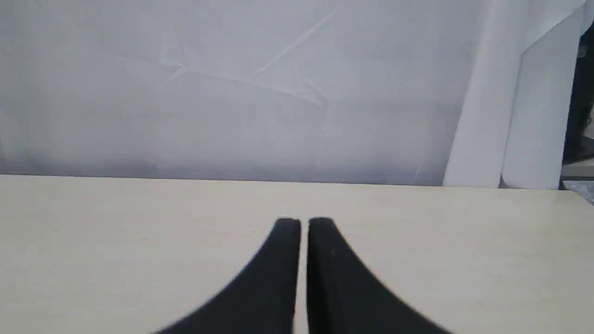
depth margin pixel <355, 91> over pixel <92, 258>: 18.8 cm.
pixel <184, 312> z-depth: 40.1 cm.
the white curtain at <232, 92> depth (from camera): 66.8 cm.
depth reading for pixel <78, 87>: 66.3 cm.
front-most of pixel <375, 156>, pixel <321, 272>: Pixel <321, 272>.
pixel <372, 197> observed depth: 65.1 cm.
